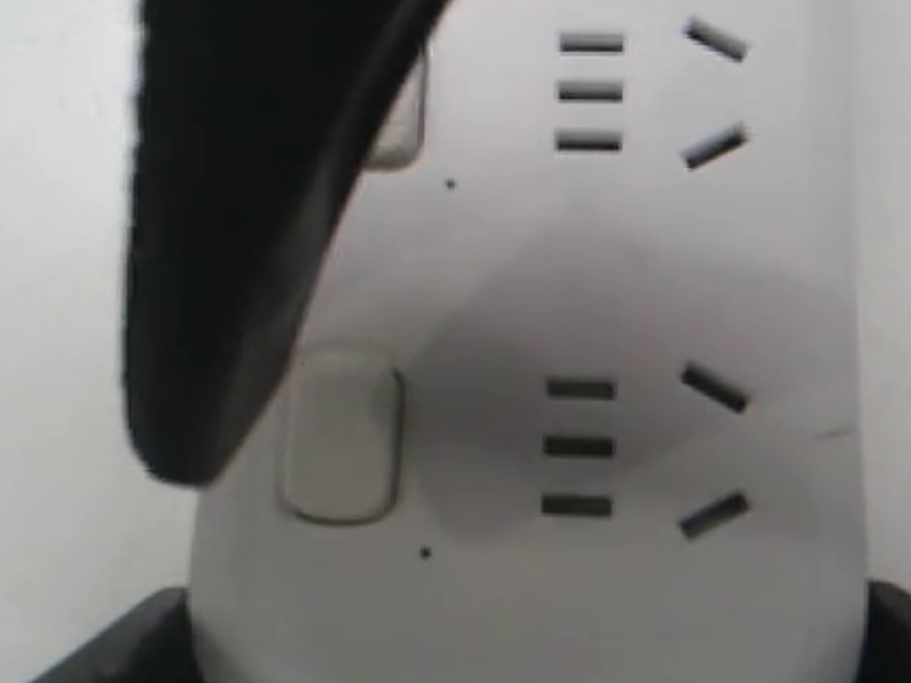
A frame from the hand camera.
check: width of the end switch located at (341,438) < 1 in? Yes
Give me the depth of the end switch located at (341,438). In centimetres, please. Seen from the camera, the end switch located at (341,438) lies at a depth of 10.5 cm.
